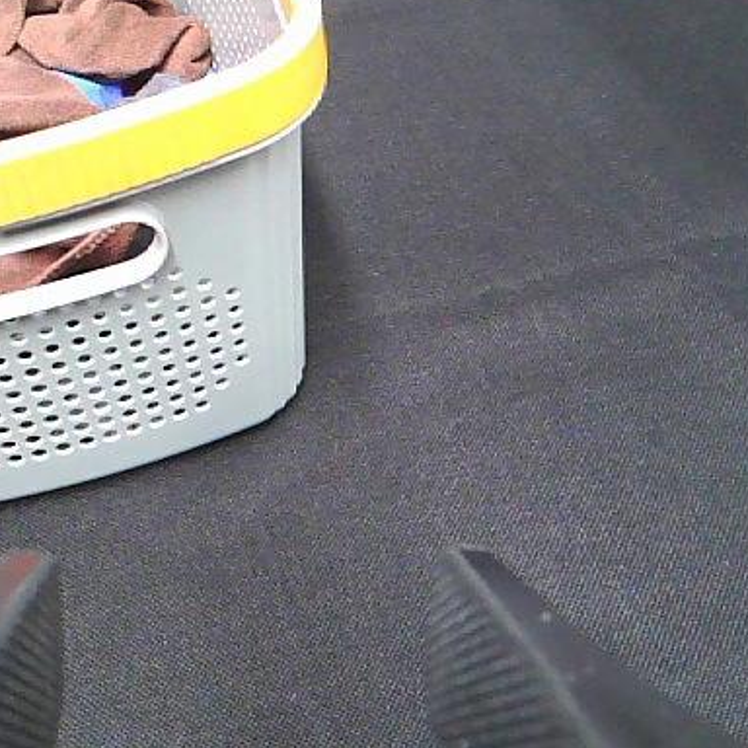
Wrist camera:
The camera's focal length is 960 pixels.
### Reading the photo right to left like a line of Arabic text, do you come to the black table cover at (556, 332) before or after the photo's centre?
before

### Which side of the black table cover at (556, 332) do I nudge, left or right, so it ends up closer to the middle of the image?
right

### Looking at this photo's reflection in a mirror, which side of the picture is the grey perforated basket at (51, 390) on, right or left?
right

